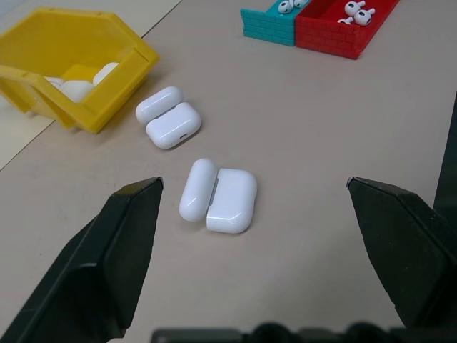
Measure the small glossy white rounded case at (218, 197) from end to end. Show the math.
Actual size ≈ 5.1 cm
Opposite edges: (185, 187), (253, 208)
Size in pixels = √((253 - 185)² + (208 - 187)²) = 71 px
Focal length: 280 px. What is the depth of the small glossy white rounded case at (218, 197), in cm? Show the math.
Depth = focal length × actual size / size in pixels = 280 × 5.1 / 71 = 20.1 cm
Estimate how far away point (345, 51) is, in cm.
27.9
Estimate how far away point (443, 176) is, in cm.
19.3
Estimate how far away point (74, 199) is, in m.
0.25
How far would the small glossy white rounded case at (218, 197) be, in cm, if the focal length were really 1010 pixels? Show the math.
Depth = focal length × actual size / size in pixels = 1010 × 5.1 / 71 = 72.5 cm
